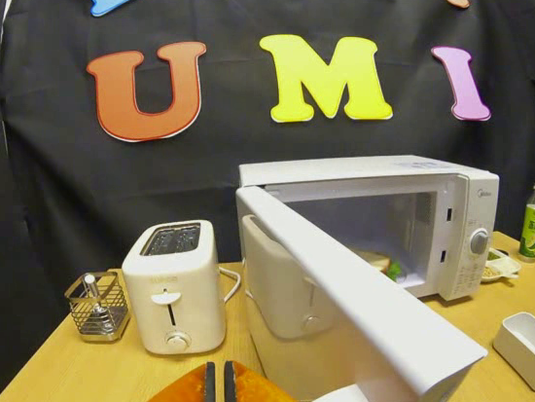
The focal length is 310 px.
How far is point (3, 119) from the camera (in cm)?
61.0
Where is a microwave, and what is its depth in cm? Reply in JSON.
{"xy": [386, 219], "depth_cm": 53.2}
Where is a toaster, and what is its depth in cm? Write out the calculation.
Pixel: (174, 286)
Edges: (127, 296), (218, 283)
Size in the image = √((218 - 127)² + (296 - 283)²) = 92 px
Real size ≈ 11.4 cm
Distance from the camera = focal length × real size / size in the image = 310 × 11.4 / 92 = 38.4 cm
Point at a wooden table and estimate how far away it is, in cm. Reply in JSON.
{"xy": [65, 394], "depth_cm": 30.6}
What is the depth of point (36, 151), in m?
0.65
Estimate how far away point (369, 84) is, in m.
0.68
